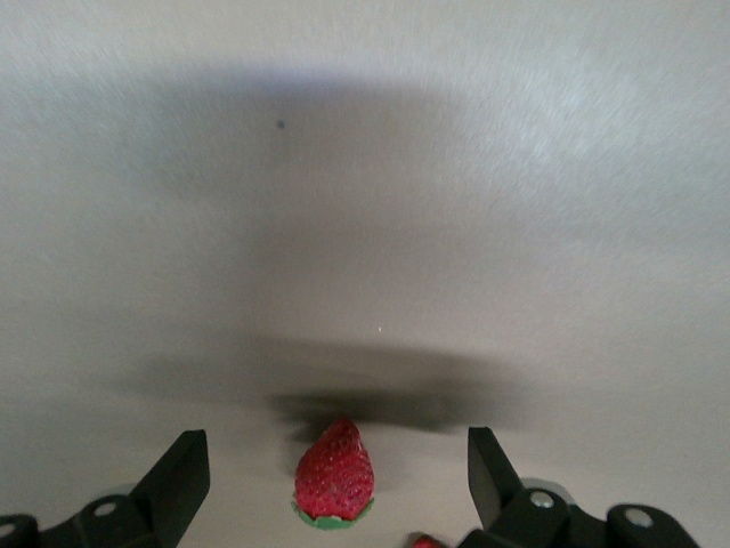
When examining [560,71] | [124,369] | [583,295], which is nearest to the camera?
[560,71]

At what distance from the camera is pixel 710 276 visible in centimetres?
14.5

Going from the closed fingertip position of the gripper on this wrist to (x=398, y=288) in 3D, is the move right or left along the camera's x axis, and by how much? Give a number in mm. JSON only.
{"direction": "right", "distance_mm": 21}

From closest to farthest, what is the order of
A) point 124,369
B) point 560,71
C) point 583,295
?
point 560,71 → point 583,295 → point 124,369

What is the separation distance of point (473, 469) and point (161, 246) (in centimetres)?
12.9

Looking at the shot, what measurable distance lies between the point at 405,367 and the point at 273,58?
11.2 centimetres

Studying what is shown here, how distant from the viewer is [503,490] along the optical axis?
0.113 m

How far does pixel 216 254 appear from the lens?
15.3cm

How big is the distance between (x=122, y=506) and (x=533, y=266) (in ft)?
0.445

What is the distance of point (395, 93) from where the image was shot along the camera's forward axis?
133 mm

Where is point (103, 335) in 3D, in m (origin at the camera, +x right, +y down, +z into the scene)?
(-0.101, 0.023, 0.167)

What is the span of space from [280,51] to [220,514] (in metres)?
0.187

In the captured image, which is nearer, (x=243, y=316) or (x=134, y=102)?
(x=134, y=102)

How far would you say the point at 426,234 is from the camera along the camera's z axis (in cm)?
14.7

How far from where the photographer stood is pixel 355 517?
0.527ft

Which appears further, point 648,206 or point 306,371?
point 306,371

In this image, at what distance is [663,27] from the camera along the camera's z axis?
12.2 cm

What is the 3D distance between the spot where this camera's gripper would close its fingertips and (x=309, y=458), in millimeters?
13

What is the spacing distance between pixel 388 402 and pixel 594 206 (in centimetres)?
10.0

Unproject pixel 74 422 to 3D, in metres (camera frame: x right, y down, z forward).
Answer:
(-0.121, 0.061, 0.181)

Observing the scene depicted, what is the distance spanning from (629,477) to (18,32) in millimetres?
263

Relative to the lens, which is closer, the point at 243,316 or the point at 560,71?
the point at 560,71

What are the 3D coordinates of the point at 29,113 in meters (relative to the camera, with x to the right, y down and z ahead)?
(-0.109, -0.052, 0.141)

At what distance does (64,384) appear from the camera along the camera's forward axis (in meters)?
0.175

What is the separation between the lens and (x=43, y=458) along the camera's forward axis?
0.616 feet

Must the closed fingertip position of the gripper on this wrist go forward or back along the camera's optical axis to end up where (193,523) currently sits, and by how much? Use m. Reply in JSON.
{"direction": "forward", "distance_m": 0.032}

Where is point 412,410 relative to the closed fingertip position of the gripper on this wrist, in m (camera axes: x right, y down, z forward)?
(0.028, -0.008, 0.006)
